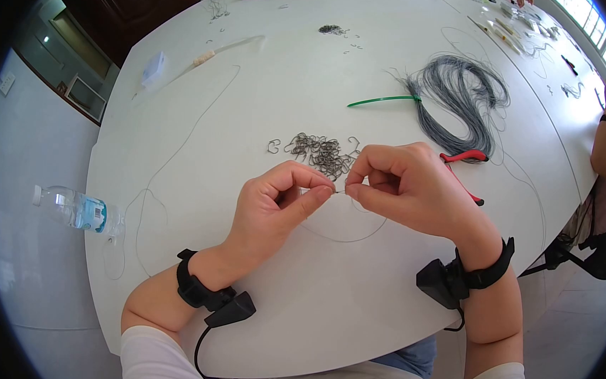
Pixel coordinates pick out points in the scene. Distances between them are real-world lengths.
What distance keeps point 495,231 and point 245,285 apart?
0.920 ft

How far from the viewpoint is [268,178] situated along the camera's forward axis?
0.198 meters

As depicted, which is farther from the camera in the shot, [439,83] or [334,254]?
[439,83]

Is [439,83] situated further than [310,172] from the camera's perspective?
Yes

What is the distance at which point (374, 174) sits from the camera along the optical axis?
194mm

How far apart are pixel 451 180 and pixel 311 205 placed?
127 millimetres

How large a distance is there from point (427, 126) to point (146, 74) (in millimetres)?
671

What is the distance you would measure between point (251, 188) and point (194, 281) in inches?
4.78

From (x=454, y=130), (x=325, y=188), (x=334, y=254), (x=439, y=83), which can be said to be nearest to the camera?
(x=325, y=188)

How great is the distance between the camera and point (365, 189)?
18.2 cm

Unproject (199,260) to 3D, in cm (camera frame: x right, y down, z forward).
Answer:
(-11.1, 7.6, 20.5)

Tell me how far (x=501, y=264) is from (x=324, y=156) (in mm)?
249

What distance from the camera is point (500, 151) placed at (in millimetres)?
236

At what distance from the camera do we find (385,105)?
28.9cm

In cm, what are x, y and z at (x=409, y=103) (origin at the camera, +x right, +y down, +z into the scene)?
(16.0, -12.9, 28.1)

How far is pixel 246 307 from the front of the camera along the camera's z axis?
8.79 inches

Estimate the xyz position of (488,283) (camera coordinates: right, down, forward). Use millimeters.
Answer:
(181, 95, 141)

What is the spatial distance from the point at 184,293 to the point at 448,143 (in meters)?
0.389

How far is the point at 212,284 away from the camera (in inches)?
7.89

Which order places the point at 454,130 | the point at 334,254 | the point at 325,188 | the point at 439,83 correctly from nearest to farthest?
the point at 325,188, the point at 334,254, the point at 439,83, the point at 454,130

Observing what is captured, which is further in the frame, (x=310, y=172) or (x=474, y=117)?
(x=474, y=117)

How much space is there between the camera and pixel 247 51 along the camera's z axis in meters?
0.367

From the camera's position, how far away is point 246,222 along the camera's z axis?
19.2 cm
